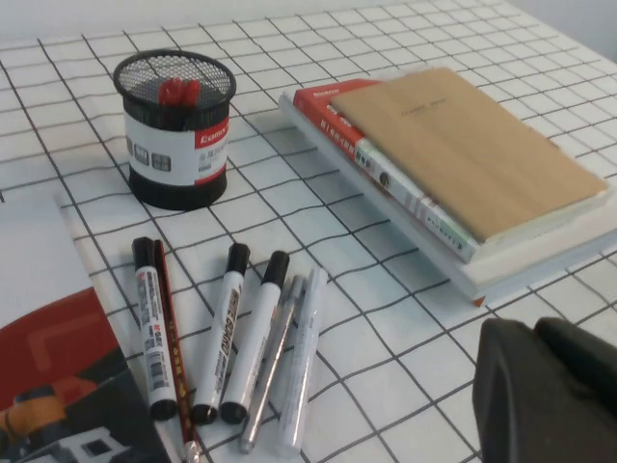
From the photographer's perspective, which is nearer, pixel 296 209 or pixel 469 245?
pixel 469 245

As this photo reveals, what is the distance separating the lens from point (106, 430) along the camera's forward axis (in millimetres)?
332

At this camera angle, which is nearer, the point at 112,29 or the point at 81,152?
the point at 81,152

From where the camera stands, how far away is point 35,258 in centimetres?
41.8

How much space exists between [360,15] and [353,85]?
30.3cm

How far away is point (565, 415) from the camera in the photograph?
0.076m

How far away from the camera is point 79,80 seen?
23.92 inches

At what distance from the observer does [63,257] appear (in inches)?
16.63

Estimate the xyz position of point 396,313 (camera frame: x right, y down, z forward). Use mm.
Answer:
(69, 54, 427)

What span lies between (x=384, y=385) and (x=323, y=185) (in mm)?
209

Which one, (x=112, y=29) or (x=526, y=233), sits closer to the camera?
(x=526, y=233)

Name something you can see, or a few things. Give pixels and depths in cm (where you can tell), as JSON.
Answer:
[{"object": "black mesh pen holder", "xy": [176, 125]}, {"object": "red-capped pen", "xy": [178, 91], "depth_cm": 39.9}]

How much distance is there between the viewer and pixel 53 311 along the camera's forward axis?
0.387m

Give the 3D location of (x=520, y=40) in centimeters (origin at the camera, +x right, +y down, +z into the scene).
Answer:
(30.5, -27.9, 82.6)

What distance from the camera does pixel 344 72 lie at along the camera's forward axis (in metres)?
0.692

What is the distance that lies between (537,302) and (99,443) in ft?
1.074

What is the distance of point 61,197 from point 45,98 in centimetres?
15.5

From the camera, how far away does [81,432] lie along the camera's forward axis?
0.329 meters
